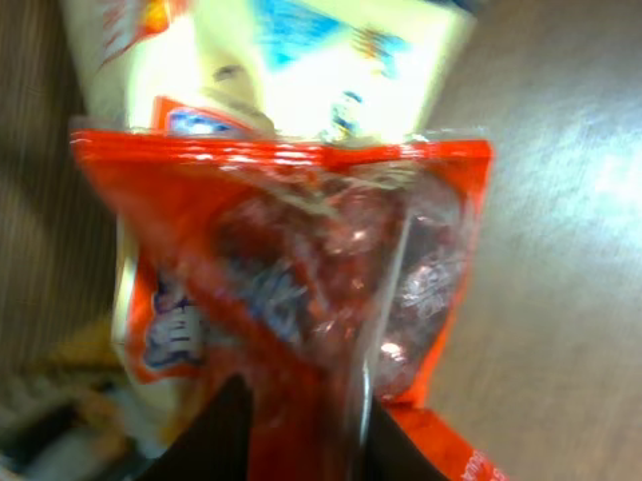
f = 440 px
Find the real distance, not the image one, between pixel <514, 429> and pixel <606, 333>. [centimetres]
~5.8 cm
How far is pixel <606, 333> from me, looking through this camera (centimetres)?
~19.5 cm
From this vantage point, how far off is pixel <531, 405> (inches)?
~7.8 in
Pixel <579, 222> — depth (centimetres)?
~18.7 cm
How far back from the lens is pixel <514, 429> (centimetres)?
~19.9 cm
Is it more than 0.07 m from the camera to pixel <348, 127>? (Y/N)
Y
